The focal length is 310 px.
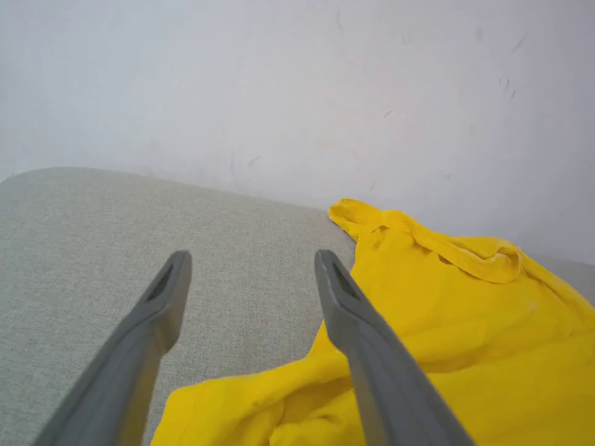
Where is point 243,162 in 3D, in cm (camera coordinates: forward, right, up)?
(57.1, -10.2, 11.4)

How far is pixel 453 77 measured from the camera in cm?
49.7

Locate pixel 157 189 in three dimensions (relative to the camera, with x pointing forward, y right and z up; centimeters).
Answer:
(39.7, -18.8, 4.5)

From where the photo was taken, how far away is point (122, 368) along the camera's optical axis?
0.197ft

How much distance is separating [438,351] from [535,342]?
115mm

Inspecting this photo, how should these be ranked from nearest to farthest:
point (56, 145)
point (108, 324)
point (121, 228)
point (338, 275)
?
point (338, 275), point (108, 324), point (121, 228), point (56, 145)

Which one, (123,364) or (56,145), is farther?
(56,145)

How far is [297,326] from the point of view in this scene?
259mm

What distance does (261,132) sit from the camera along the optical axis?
538mm

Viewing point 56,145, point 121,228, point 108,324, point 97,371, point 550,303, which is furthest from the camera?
point 56,145

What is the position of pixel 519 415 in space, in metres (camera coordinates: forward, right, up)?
(0.232, 0.157, -0.137)

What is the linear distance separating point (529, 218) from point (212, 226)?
65.5cm

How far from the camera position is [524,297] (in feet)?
1.13

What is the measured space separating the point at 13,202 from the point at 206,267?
24.6 cm

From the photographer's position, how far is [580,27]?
1.511ft

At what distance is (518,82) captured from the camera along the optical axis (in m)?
0.51

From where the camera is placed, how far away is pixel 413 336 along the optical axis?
259 mm

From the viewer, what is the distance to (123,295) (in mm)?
242

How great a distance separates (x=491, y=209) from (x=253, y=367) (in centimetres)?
61.4

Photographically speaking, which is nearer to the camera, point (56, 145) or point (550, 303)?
point (550, 303)

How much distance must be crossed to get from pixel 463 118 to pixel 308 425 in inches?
21.13

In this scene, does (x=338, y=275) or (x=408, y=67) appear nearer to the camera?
(x=338, y=275)

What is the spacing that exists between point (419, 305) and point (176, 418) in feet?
0.75
